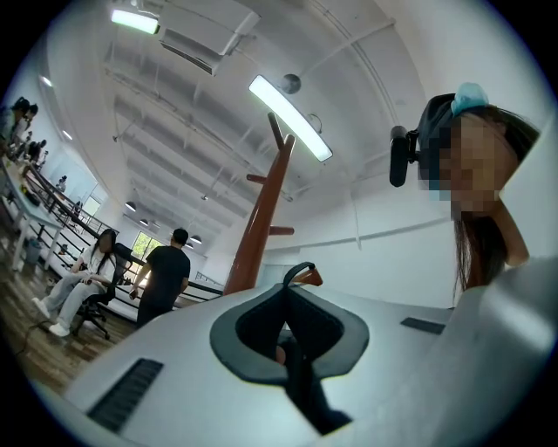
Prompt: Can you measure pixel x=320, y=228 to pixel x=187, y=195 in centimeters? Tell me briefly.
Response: Just about 464 cm.

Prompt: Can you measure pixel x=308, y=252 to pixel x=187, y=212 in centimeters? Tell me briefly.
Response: Just about 529 cm.

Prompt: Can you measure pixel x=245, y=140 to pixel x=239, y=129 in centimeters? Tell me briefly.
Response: Just about 23 cm.

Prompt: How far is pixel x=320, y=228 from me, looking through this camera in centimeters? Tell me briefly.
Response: Roughly 219 cm.

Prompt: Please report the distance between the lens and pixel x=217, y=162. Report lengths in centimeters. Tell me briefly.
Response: About 284 cm.

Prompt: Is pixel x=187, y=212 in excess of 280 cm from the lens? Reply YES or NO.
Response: YES

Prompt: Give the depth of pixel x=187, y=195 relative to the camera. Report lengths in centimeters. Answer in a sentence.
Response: It's 417 cm away.

